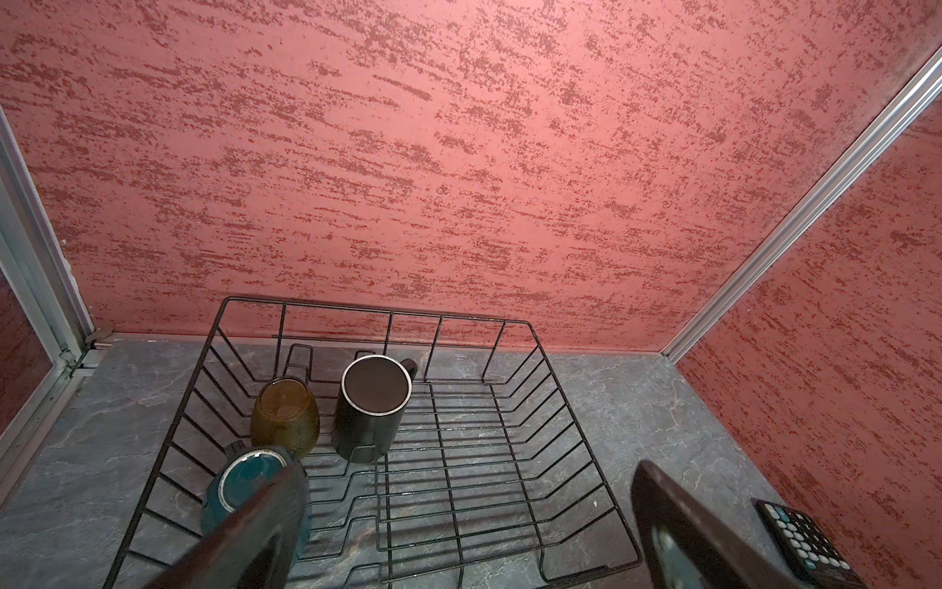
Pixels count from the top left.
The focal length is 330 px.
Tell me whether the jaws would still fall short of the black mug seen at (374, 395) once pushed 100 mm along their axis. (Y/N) Y
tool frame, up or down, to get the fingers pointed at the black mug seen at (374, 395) down
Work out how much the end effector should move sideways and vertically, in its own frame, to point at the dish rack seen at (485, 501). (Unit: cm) 2.5 cm right, 35.4 cm down
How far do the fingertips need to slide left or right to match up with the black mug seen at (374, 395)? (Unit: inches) 4.1 in left
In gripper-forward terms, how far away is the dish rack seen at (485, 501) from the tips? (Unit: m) 0.219 m
